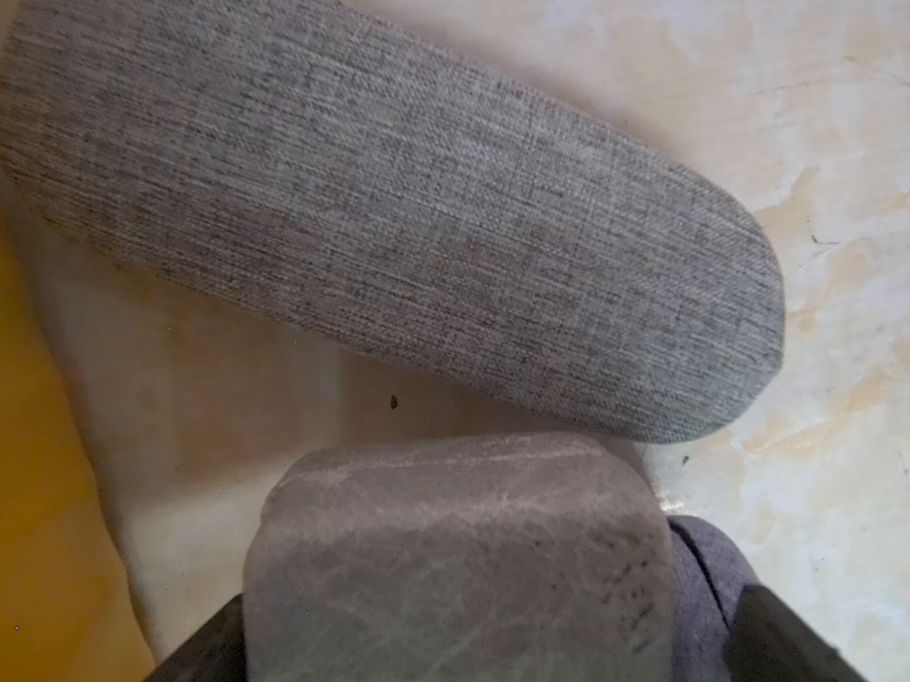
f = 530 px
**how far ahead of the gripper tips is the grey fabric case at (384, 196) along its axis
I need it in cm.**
3.1 centimeters.

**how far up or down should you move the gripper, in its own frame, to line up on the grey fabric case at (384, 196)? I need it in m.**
Up by 0.065 meters.

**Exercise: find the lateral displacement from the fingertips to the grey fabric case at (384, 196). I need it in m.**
Left by 0.019 meters.

